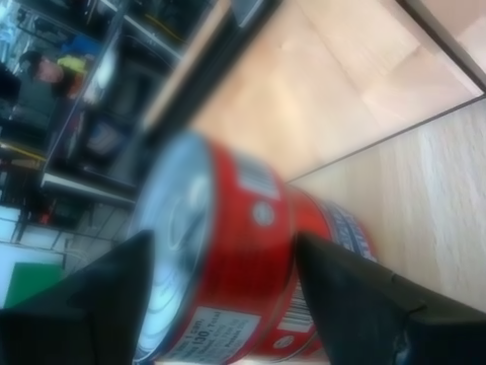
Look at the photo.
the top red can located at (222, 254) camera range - 9 centimeters
